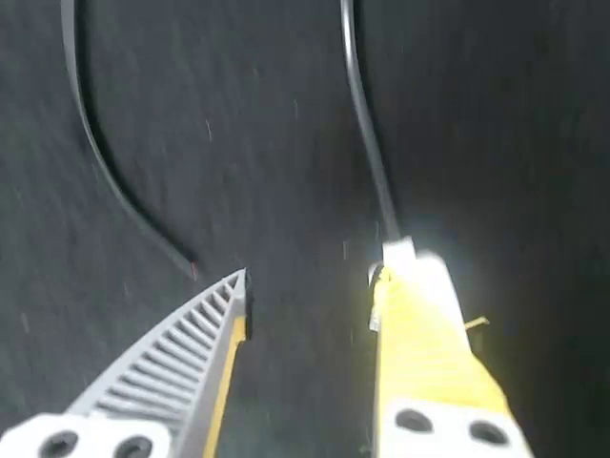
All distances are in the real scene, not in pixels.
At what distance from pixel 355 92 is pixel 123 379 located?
0.130 m

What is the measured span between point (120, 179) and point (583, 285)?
0.189 m

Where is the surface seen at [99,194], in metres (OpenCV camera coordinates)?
(-0.079, -0.012, 0.177)

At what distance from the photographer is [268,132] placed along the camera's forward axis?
172 millimetres

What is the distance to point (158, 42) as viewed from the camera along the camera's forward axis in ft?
0.557

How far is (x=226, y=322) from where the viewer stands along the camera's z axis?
105mm

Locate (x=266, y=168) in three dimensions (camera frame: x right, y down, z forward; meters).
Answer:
(-0.011, -0.022, 0.174)

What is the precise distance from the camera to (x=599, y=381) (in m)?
0.173

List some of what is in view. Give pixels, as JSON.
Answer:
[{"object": "white plug", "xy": [409, 260]}]

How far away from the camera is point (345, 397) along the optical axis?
180mm

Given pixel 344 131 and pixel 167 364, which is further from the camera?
pixel 344 131

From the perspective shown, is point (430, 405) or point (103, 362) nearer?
point (430, 405)

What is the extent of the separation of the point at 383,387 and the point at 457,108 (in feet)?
0.397

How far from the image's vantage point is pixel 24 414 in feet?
0.618

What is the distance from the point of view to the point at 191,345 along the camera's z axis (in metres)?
0.096

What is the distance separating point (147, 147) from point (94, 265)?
5.4 cm

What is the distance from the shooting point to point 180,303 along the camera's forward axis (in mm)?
180

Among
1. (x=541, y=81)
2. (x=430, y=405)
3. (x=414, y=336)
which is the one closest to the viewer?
(x=430, y=405)
